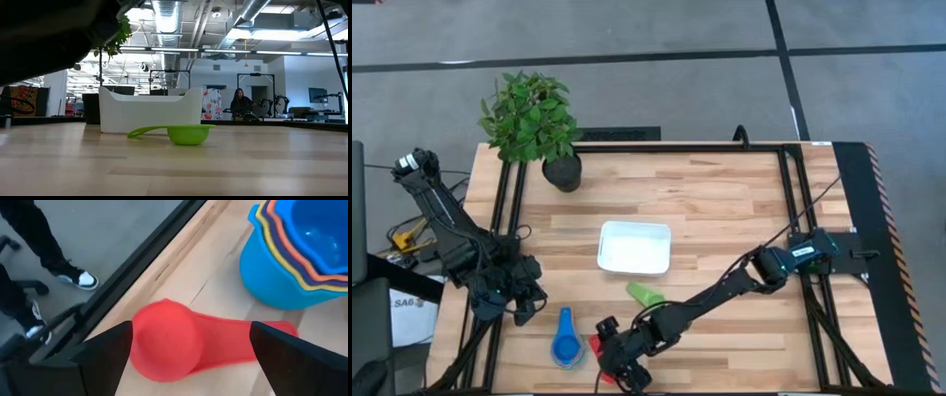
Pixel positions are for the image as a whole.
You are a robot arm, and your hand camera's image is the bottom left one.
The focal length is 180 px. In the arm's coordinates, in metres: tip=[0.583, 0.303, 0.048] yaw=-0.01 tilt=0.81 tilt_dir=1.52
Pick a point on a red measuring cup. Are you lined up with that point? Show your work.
Red measuring cup: at (179, 344)
Going straight down, the gripper lands at: (193, 329)
Gap right in the picture ≈ -0.009 m
Gap up in the picture ≈ -0.009 m
Picture right, in the arm's axes = (cos(yaw), sin(yaw)) = (cos(-0.01), sin(-0.01)) = (1.000, -0.010)
Picture up, in the arm's axes = (-sin(yaw), cos(yaw)) = (0.010, 1.000)
Move = gap right · picture right + gap up · picture up = -0.009 · (1.000, -0.010) + (-0.009) · (0.010, 1.000) = (-0.009, -0.009) m
Goal = tip + move = (0.583, 0.303) + (-0.009, -0.009) = (0.574, 0.294) m
Length of the move = √((-0.009)² + (-0.009)²) = 0.013 m
Lined up (within 0.02 m)? 0.013 < 0.02, so yes
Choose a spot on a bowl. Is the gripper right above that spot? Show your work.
Bowl: at (162, 338)
Going straight down, the gripper lands at: (193, 329)
Gap right in the picture ≈ -0.019 m
Gap up in the picture ≈ -0.006 m
Picture right, in the arm's axes = (cos(yaw), sin(yaw)) = (cos(-0.01), sin(-0.01)) = (1.000, -0.010)
Picture up, in the arm's axes = (-sin(yaw), cos(yaw)) = (0.010, 1.000)
Move = gap right · picture right + gap up · picture up = -0.019 · (1.000, -0.010) + (-0.006) · (0.010, 1.000) = (-0.019, -0.006) m
Goal = tip + move = (0.583, 0.303) + (-0.019, -0.006) = (0.564, 0.297) m
Length of the move = √((-0.019)² + (-0.006)²) = 0.01992 m
Lined up (within 0.02 m)? 0.01992 < 0.02, so yes
